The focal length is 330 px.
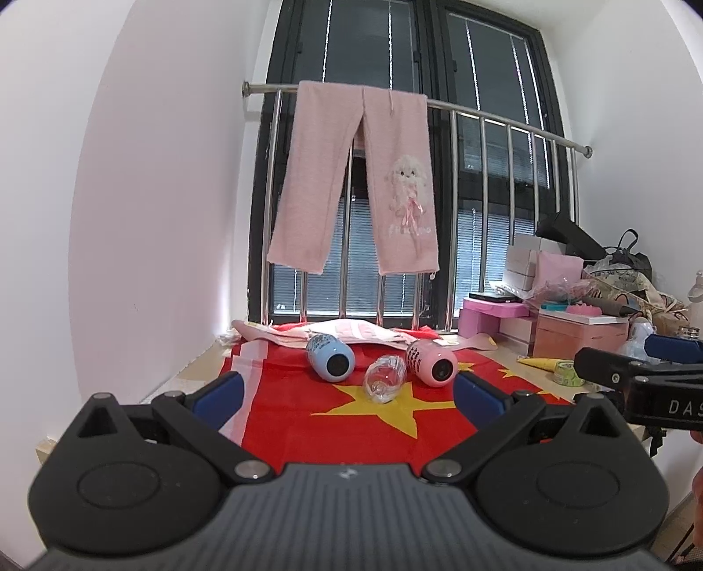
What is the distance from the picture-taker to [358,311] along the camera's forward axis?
1.145 m

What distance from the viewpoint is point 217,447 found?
0.217 ft

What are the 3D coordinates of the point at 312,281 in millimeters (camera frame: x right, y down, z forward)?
(-135, -43, 1109)

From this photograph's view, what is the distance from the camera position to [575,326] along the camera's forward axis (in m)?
0.646

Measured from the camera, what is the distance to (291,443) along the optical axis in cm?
37.9

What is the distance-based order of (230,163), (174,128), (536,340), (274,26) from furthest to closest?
(274,26), (230,163), (536,340), (174,128)

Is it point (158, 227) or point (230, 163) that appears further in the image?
point (230, 163)

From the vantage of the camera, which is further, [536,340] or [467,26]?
[467,26]

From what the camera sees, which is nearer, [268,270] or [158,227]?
[158,227]

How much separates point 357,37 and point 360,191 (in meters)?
0.789

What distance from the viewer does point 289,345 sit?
32.44 inches

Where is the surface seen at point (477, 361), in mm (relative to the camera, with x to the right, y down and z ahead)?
(311, 166, 763)

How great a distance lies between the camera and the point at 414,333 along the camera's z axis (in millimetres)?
1069

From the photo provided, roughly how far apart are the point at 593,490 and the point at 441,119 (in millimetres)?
1343

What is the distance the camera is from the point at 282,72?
1.080 m

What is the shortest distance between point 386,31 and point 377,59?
0.636 feet

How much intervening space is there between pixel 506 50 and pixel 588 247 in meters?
1.164

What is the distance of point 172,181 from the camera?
530mm

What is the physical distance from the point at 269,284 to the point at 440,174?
73.8 centimetres

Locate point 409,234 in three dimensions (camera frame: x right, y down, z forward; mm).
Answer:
(176, -184, 995)

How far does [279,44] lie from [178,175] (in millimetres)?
958

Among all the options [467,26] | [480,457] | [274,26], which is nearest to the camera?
[480,457]

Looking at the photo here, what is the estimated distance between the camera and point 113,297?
360mm
